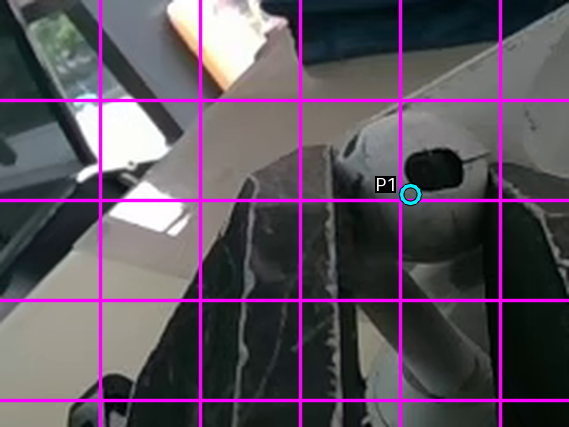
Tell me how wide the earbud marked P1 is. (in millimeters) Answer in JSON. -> {"value_mm": 12}
